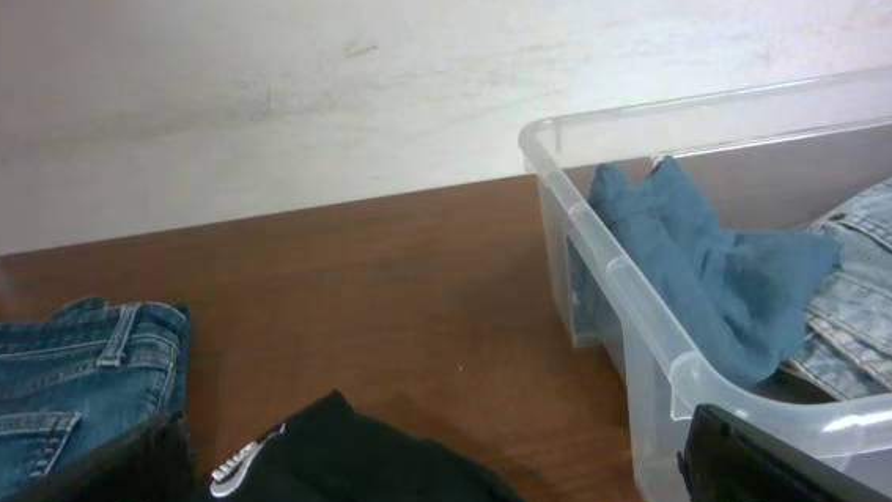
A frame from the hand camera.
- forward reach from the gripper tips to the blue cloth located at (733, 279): 19 centimetres
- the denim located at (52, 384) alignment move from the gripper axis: 26 centimetres to the left, 15 centimetres down
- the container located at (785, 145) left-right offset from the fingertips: 24 centimetres to the right
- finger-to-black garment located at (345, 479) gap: 17 centimetres
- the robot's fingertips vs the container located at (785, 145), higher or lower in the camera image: lower
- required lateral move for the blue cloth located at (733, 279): right
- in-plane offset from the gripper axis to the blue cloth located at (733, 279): 17 centimetres to the right, 7 centimetres down
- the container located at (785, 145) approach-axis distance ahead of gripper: 29 centimetres
